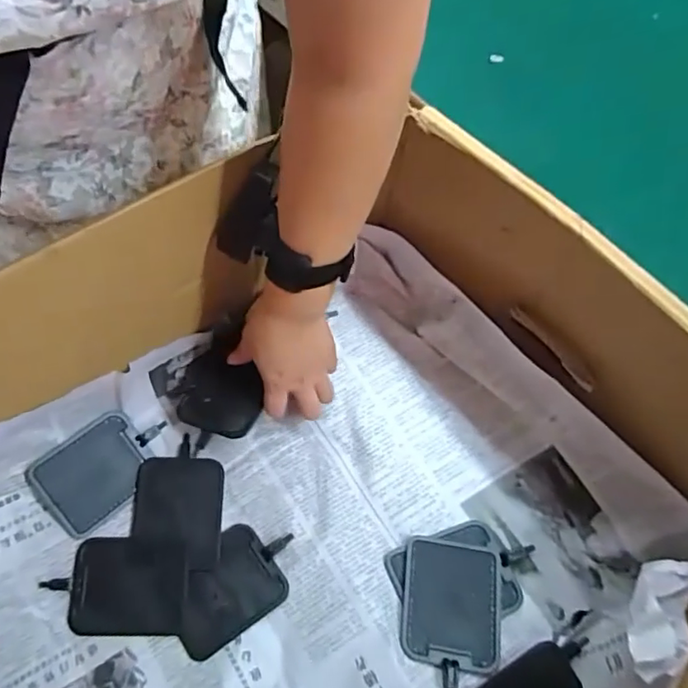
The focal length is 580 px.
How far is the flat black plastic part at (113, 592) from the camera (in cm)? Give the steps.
Opposite edges: (41, 587), (185, 587)
True size ≈ 12.5 cm
Size in pixels = 185 - 41 = 144 px
Distance = focal length * true size / size in pixels = 580 * 12.5 / 144 = 50.3 cm
